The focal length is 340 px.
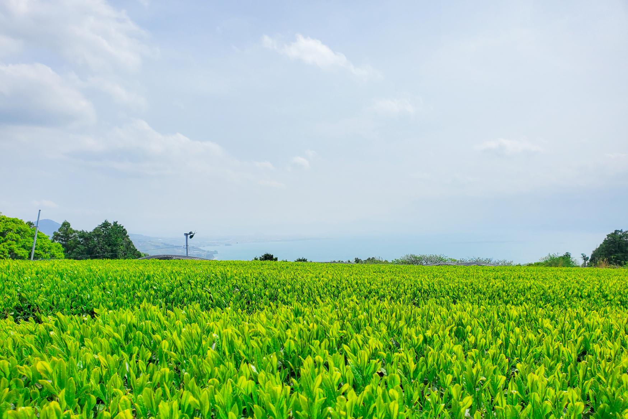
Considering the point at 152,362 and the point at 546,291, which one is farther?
the point at 546,291

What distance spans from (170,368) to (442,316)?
2753 mm

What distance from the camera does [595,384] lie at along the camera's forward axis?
2.20m

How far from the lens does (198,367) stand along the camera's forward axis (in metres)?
2.28

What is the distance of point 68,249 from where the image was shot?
171ft

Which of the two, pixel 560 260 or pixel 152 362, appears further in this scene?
pixel 560 260

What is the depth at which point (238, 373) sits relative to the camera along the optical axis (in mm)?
2146

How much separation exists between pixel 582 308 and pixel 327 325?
4.08 m

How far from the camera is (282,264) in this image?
11.5 meters

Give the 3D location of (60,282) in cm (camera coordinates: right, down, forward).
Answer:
(-496, 143, 665)

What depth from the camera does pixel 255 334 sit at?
3.06 meters

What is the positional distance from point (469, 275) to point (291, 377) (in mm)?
7879

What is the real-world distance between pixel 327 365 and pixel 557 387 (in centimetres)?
149

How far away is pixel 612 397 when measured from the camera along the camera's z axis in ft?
6.37

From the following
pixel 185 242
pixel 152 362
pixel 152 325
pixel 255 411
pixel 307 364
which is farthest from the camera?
pixel 185 242

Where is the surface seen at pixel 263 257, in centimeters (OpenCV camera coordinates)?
(-354, 335, 2358)

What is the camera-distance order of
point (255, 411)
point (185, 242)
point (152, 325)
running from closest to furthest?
point (255, 411)
point (152, 325)
point (185, 242)

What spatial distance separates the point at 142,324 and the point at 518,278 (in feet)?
29.2

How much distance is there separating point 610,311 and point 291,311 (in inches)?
173

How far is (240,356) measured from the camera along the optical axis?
2.56 metres

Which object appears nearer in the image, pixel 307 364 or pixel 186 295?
pixel 307 364

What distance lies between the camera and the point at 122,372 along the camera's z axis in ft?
7.60

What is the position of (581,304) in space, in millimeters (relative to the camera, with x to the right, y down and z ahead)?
(4234, 1511, 5383)
